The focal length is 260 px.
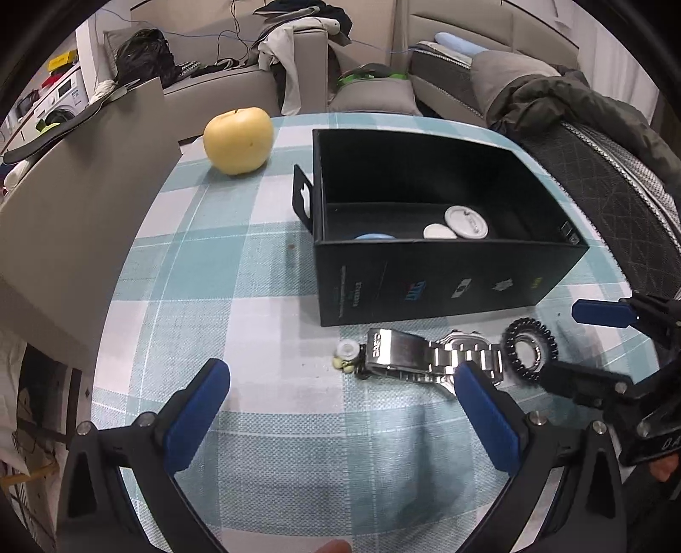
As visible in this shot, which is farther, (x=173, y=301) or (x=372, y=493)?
(x=173, y=301)

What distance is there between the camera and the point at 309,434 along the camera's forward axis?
0.397ft

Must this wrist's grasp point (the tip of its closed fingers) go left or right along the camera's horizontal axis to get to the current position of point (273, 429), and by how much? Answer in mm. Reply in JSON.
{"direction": "left", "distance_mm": 35}

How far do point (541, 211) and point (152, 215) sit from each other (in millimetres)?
356

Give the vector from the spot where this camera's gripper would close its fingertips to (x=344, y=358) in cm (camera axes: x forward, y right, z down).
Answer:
(0.4, 0.2, 0.2)

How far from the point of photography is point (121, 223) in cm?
22.2

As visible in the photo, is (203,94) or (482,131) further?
(203,94)

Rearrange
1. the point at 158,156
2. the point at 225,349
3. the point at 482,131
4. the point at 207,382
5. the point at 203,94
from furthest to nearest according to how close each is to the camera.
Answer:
the point at 203,94
the point at 482,131
the point at 158,156
the point at 225,349
the point at 207,382

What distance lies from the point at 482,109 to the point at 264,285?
881 mm

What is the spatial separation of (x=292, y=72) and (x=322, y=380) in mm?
1173

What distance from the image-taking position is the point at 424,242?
0.10 metres

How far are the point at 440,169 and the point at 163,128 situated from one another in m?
0.39

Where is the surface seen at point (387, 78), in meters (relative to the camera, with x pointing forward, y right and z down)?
(1.092, 0.263, -1.181)

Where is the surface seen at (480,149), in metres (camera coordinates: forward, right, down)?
(0.171, 0.116, -0.116)

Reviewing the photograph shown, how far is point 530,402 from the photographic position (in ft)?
0.41

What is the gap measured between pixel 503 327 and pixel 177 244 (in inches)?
10.44

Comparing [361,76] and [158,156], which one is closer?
[158,156]

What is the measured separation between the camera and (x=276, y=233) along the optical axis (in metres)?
0.20

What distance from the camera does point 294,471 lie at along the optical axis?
0.11 metres

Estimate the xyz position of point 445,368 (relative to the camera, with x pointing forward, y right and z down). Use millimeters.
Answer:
(127, 56, 42)

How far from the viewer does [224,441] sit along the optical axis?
115 mm

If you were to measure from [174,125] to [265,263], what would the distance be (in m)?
1.34

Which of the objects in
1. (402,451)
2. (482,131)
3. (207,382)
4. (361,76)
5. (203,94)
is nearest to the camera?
(207,382)

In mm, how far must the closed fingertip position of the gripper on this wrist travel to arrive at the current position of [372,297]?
35

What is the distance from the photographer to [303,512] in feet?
0.32

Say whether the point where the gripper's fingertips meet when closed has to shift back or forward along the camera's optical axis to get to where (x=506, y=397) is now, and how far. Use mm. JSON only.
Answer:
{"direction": "back", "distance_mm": 56}

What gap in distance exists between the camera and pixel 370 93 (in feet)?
3.46
